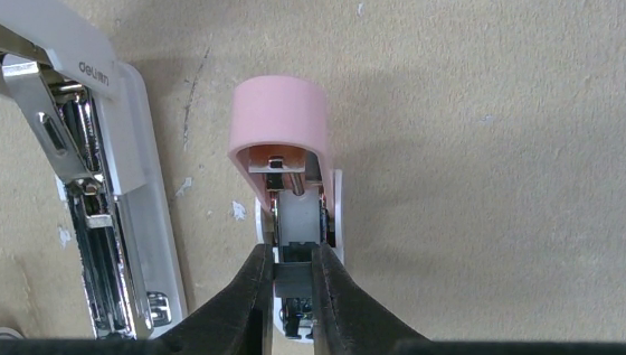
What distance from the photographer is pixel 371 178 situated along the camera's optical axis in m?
0.173

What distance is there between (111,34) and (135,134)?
1.48 inches

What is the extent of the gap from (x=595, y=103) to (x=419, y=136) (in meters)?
0.058

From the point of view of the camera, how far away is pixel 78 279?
18.9 centimetres

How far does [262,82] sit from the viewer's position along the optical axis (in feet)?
0.339

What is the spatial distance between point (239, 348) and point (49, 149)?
3.91 inches

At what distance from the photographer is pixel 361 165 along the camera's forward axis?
172 millimetres

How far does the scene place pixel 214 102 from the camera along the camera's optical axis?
172 millimetres

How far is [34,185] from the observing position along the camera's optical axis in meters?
0.183

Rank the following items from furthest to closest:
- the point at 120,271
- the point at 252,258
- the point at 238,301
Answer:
the point at 120,271
the point at 252,258
the point at 238,301

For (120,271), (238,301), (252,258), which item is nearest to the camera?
(238,301)

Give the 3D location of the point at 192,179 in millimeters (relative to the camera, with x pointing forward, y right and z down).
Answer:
(178, -44, 1)

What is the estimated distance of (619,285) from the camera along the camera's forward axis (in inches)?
6.83

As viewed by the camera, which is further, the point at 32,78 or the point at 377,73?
the point at 377,73

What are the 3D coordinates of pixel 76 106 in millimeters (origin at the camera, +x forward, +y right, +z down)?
(142, -70, -21)

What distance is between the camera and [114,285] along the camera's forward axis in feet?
0.520

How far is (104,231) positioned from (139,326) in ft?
0.120

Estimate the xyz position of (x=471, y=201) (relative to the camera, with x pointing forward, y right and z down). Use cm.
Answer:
(17.2, 5.5, 0.8)

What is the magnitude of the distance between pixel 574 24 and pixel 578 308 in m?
0.099

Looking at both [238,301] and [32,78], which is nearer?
[238,301]

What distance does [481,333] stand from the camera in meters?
0.181

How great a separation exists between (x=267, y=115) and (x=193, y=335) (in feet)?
0.149
